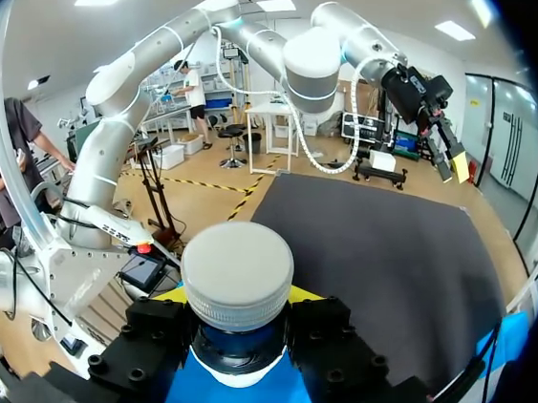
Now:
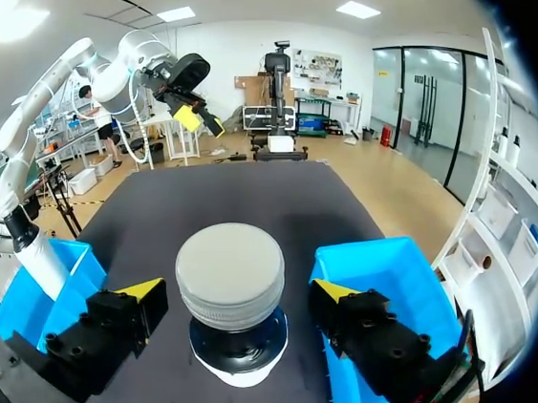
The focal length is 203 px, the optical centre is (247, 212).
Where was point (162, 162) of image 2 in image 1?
[258, 154]
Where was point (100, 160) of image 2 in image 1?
[190, 139]
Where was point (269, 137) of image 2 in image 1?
[373, 152]
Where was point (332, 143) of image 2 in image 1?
[423, 169]
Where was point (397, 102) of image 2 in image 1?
[485, 137]
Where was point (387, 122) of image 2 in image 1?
[474, 157]
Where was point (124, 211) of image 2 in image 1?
[301, 234]
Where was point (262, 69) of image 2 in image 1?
[363, 76]
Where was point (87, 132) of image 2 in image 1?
[179, 108]
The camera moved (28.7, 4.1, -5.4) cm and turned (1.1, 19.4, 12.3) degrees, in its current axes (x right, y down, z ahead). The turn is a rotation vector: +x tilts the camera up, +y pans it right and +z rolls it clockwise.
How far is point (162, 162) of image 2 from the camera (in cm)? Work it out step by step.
Same point in image 1: (258, 154)
Lens distortion: too large to triangulate
Estimated depth: about 270.9 cm
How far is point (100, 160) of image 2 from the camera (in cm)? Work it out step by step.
Same point in image 1: (190, 139)
Lens distortion: too large to triangulate
Estimated depth: about 248.6 cm
